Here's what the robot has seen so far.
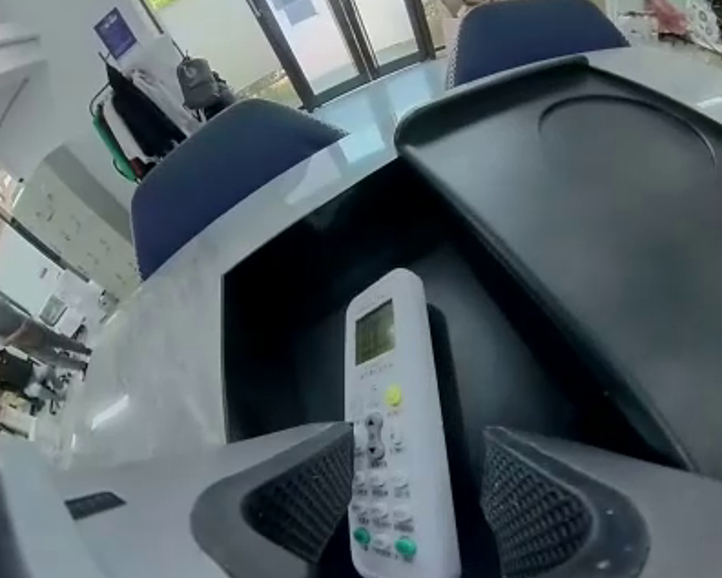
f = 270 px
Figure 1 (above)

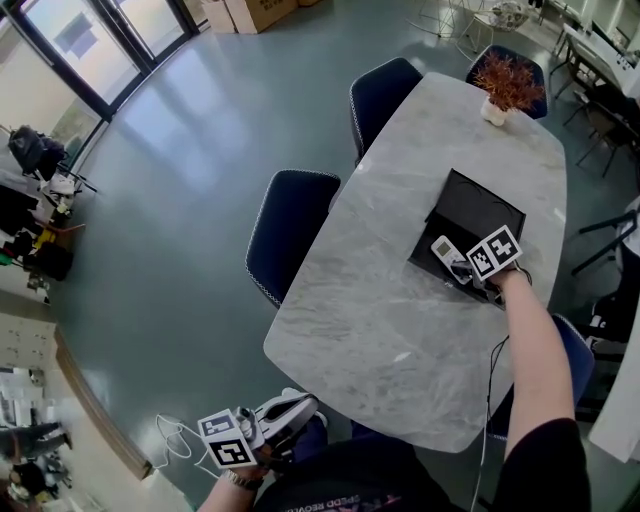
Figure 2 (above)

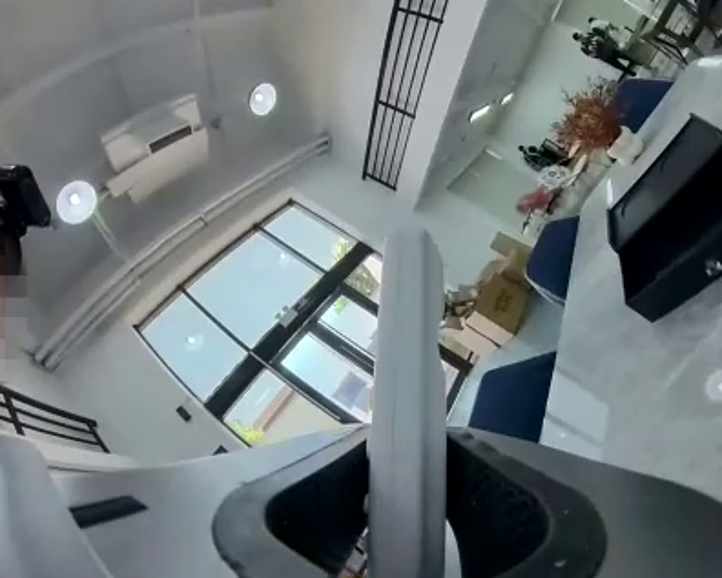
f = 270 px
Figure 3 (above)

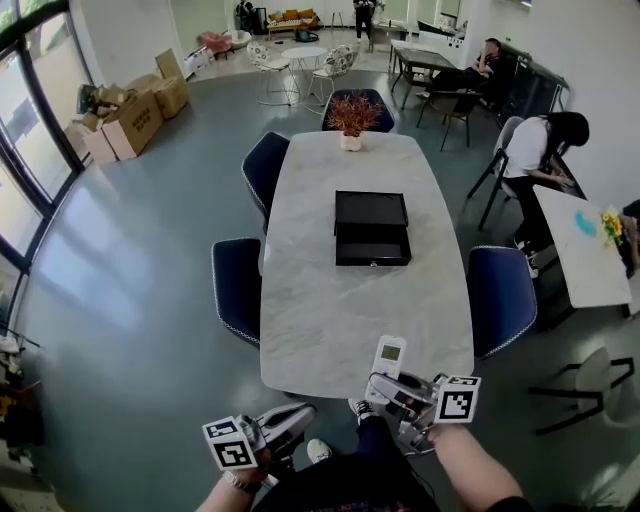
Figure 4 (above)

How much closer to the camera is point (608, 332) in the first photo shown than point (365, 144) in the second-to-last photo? 453 cm
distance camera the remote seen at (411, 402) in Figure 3 8 cm
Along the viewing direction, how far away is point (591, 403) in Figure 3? 30 cm
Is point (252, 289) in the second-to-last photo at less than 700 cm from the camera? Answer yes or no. yes
